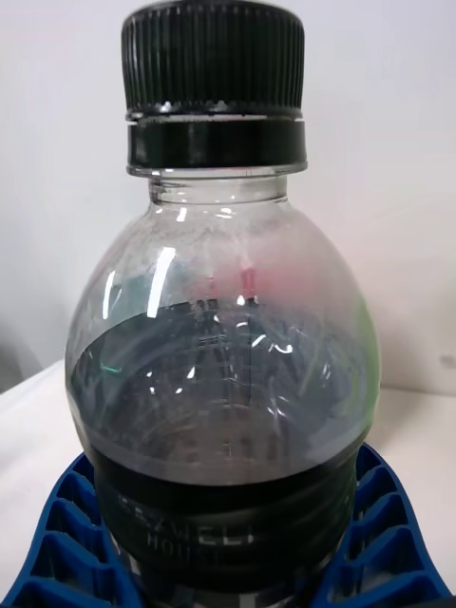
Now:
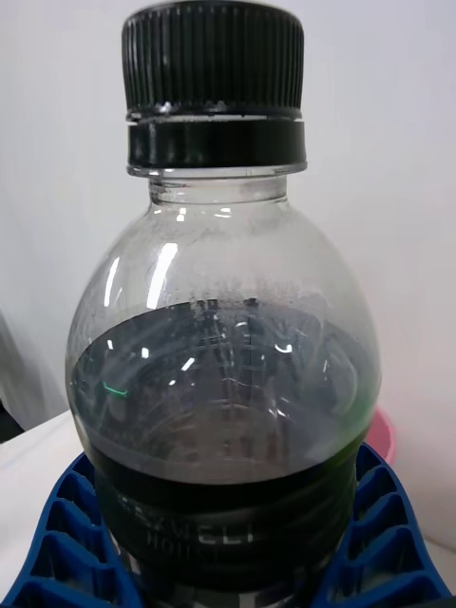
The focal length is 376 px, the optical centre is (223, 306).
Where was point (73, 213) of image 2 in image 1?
[36, 168]
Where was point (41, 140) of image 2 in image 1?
out of view
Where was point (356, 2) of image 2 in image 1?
out of view
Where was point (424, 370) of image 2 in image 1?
[360, 237]
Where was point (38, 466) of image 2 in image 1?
[32, 411]
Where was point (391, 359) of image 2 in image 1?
[335, 234]
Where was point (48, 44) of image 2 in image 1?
out of view
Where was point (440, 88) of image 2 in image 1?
out of view
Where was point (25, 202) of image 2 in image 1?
out of view
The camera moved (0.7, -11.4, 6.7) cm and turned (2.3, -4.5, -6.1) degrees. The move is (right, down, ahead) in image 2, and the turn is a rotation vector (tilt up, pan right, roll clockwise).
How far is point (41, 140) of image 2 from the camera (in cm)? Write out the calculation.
Match in image 1: out of view, so can't triangulate
Depth ≈ 81.2 cm
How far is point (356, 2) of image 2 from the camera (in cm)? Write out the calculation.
Match in image 1: out of view, so can't triangulate
Depth ≈ 31.7 cm
